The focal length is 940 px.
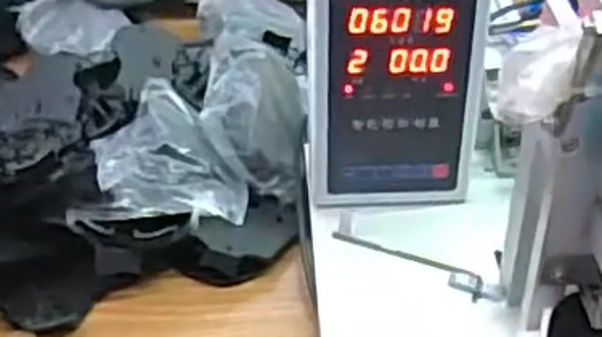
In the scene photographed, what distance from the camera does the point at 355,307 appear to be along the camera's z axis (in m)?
0.571

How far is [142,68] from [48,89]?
0.245ft

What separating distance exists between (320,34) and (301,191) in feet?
0.442

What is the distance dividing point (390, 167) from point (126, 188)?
172mm

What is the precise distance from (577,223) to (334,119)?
17.9 centimetres

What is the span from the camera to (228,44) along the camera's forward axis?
0.708 meters

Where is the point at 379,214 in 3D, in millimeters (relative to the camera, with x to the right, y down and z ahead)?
(54, 31, 639)

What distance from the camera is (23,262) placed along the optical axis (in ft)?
1.974

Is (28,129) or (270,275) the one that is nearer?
(270,275)

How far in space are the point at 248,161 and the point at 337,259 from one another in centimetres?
9.7

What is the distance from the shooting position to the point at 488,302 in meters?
0.568

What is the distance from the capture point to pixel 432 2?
0.555m

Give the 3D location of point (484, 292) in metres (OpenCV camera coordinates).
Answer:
(0.113, 0.077, 0.575)

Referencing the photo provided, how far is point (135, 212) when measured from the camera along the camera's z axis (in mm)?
603

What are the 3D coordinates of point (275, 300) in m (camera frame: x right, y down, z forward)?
(-0.015, 0.083, 0.594)

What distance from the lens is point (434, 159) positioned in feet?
2.042

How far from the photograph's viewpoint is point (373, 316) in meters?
0.563

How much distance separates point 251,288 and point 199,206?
0.205ft

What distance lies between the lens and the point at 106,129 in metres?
0.699
